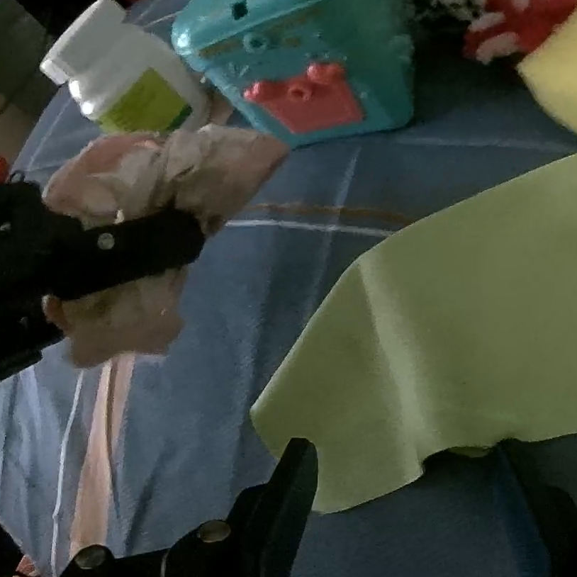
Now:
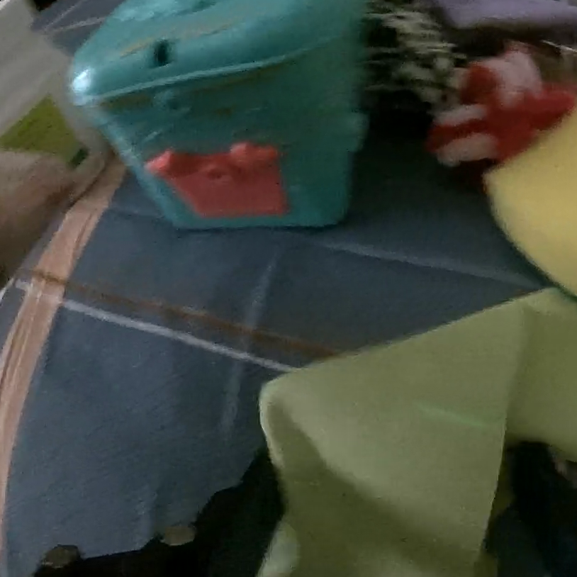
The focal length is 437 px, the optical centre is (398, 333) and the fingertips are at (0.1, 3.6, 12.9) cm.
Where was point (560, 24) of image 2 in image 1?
out of view
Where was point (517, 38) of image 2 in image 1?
out of view
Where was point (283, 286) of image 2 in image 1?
[364, 174]
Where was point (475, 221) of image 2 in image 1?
[524, 108]
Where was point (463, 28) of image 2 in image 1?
out of view
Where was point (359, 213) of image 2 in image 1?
[427, 115]
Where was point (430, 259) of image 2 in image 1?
[485, 140]
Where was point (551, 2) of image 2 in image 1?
out of view
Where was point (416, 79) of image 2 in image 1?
[450, 3]
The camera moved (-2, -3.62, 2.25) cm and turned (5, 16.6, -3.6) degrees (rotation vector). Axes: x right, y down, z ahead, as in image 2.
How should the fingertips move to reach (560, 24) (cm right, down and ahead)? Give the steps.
Same point in image 1: out of view, so can't triangulate
Depth by eye ≈ 15.4 cm
Right of the camera ≈ 7.5 cm
Down from the camera ≈ -14.3 cm
Offset = (right, down, depth) − fingertips = (7.5, -14.3, 15.4) − (0.1, 3.6, 12.9) = (7.4, -17.9, 2.5) cm
If I closed now, would that point be between the fingertips? no
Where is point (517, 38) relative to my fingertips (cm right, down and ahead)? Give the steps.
Same point in image 1: out of view, so can't triangulate
Depth by eye ≈ 16.5 cm
Right of the camera ≈ 5.6 cm
Down from the camera ≈ -13.9 cm
Offset = (right, down, depth) − fingertips = (5.6, -13.9, 16.5) − (0.1, 3.6, 12.9) = (5.5, -17.5, 3.6) cm
If I closed now, would that point be between the fingertips? no
